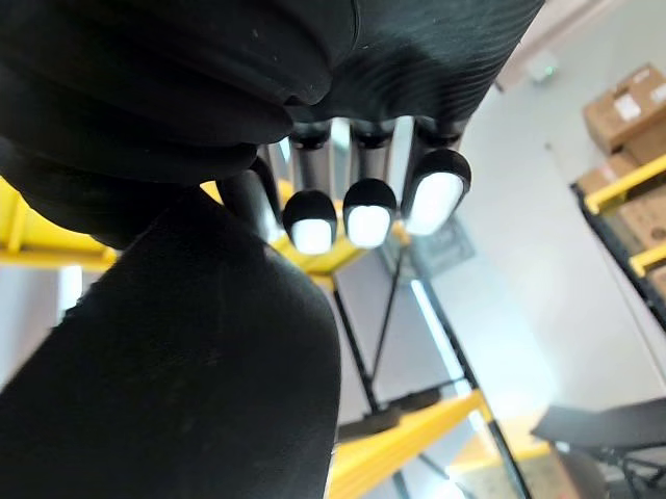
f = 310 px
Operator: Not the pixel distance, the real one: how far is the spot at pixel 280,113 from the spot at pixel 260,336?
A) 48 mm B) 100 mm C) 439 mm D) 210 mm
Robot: A
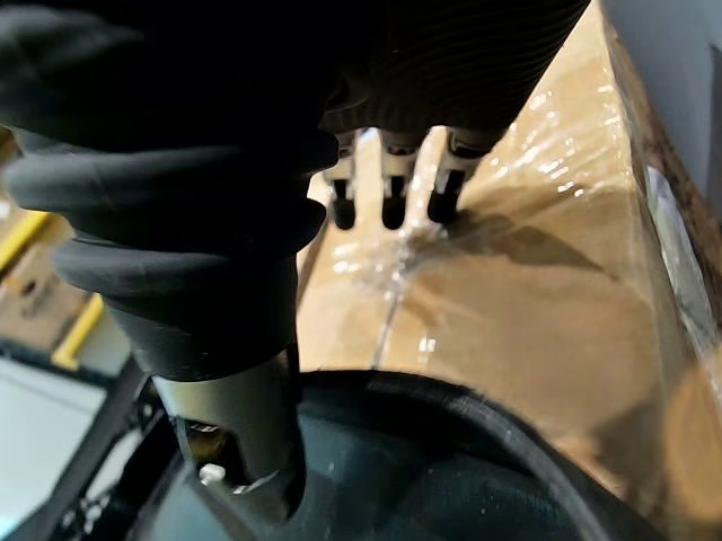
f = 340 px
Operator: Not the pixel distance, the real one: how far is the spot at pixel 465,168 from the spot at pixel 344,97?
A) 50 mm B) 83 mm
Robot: B
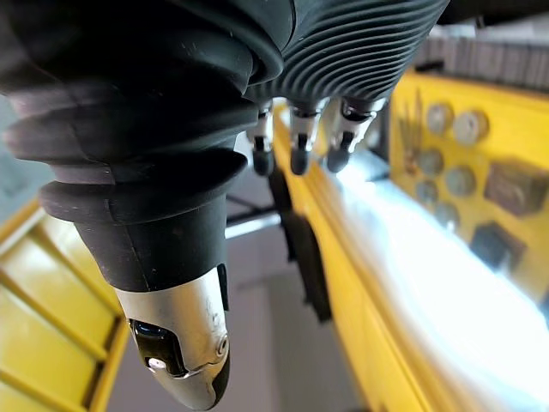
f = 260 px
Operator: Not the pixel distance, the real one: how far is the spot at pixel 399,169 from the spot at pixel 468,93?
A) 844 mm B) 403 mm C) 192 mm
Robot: B
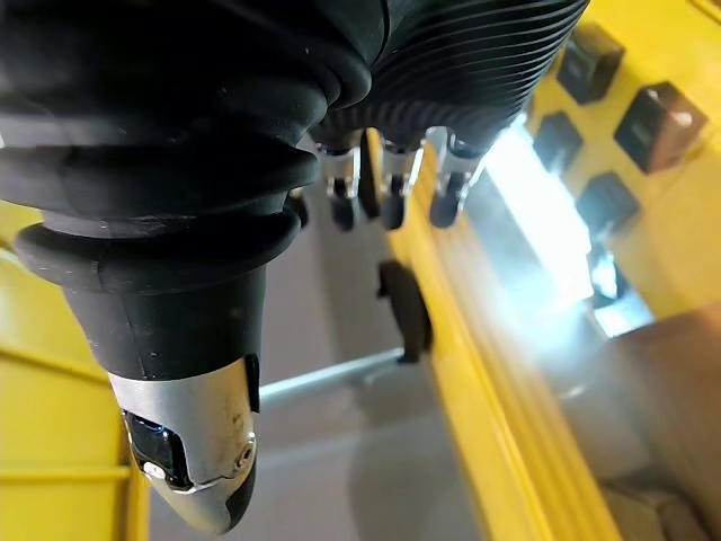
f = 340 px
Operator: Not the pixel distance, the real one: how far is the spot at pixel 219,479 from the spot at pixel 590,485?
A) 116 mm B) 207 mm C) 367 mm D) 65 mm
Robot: C
